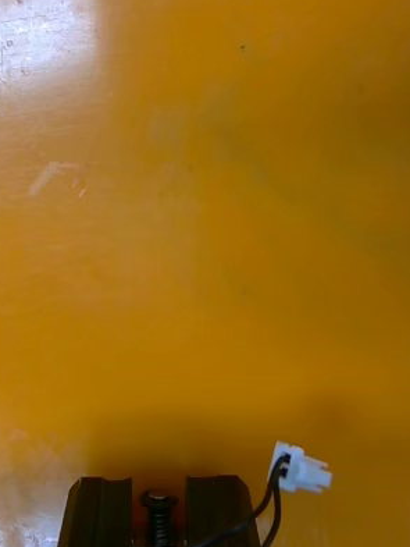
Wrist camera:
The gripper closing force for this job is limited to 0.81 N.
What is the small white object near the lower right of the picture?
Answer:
Connector
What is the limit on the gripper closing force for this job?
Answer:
0.81 N
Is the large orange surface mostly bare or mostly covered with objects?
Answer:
Mostly bare
i need the depth for the white plug @ (x=303, y=472)
Answer in a sentence.
Answer:
The range from the camera to the white plug @ (x=303, y=472) is 105 mm.
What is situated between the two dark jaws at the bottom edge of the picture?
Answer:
A black threaded screw
depth of the spot at pixel (x=142, y=112)
Answer in a sentence.
Answer:
From the lens, the spot at pixel (x=142, y=112) is about 87 mm away.
